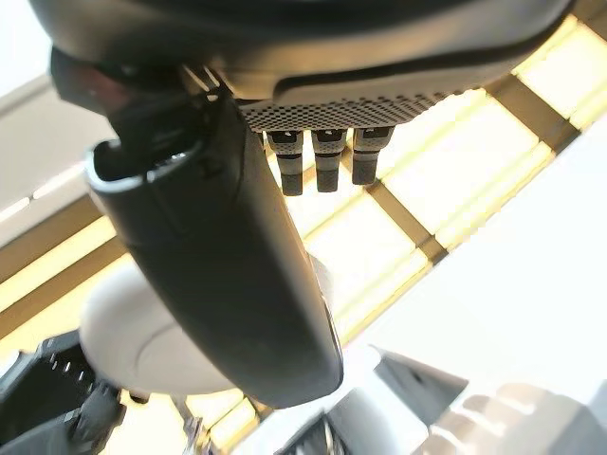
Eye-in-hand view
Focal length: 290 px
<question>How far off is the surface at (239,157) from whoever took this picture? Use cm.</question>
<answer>The camera is 5.2 cm from the surface at (239,157).</answer>
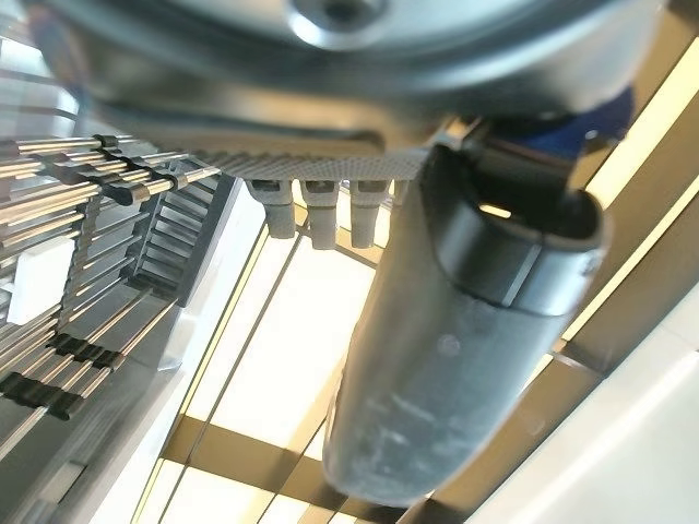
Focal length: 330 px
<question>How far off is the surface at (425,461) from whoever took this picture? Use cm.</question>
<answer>The camera is 6.3 cm from the surface at (425,461).</answer>
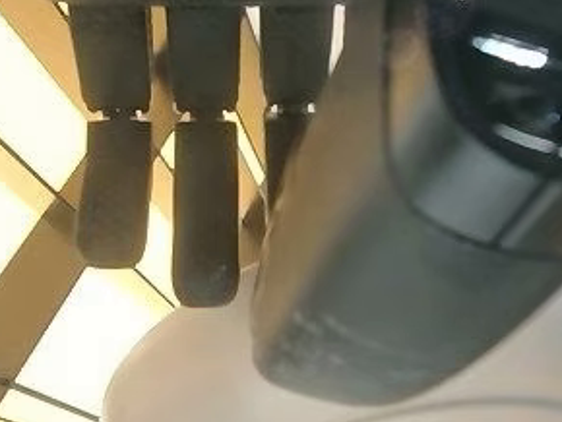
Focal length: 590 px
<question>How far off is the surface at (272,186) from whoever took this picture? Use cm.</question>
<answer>The camera is 11.4 cm from the surface at (272,186).</answer>
